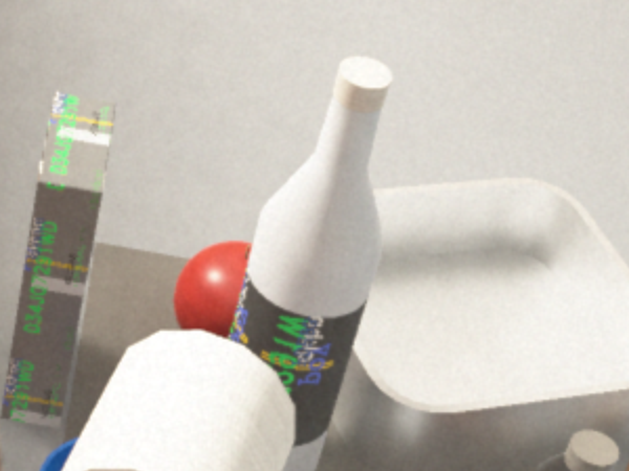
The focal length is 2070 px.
Input: Figure out whether the surface at (579, 158) or the bottle seen at (317, 262) is nearer the camera. Answer in a sentence.
Output: That would be the bottle seen at (317, 262).
Input: Estimate how far the box seen at (57, 258) lies from the bin seen at (500, 329) in the physical scene. Report lengths in meters. Tell me briefly.
Output: approx 0.39 meters
Input: Any idea how far the surface at (271, 411) is from the bottle seen at (317, 262)? Report lengths in meters. Tell me briefly.
Output: About 0.26 meters, straight-line.
